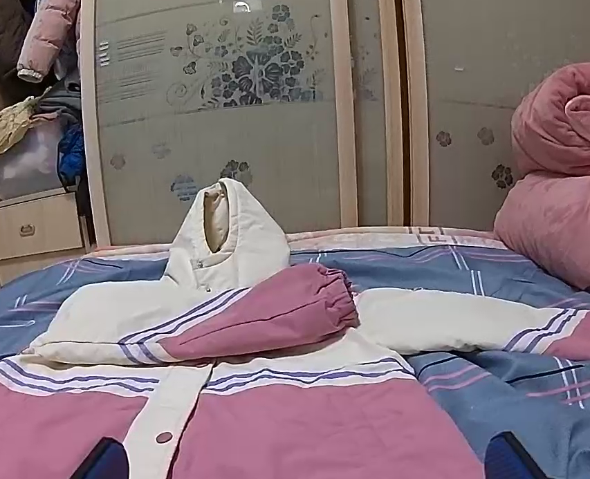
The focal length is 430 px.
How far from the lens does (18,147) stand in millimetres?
1284

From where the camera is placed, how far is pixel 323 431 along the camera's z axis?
12.47 inches

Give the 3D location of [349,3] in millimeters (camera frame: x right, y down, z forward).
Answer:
(157, -738, 1164)

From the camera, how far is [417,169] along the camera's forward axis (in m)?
1.259

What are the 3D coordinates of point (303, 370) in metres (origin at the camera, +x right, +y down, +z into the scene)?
(0.009, 0.139, 0.438)

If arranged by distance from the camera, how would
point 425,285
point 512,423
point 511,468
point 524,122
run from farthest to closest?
point 524,122 > point 425,285 > point 512,423 > point 511,468

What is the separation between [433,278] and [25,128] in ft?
4.521

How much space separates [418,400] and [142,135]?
1149mm

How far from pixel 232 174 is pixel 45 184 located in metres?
0.691

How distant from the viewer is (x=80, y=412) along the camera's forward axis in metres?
0.355

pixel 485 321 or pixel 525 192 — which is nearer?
pixel 485 321

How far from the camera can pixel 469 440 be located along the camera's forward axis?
1.007 feet

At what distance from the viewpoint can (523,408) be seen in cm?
33.8

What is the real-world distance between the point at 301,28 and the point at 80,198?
882 mm

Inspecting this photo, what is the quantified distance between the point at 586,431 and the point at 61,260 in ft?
5.020

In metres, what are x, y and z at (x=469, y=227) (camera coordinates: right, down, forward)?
(0.562, -0.053, 1.299)

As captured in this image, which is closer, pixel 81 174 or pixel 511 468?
pixel 511 468

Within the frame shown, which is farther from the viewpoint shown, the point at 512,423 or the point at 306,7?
the point at 306,7

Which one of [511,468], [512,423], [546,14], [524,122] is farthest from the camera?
[546,14]

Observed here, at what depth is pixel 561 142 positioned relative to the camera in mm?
782

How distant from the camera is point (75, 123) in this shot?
1.271m

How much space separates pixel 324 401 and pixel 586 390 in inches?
11.14

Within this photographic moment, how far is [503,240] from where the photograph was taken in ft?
3.441
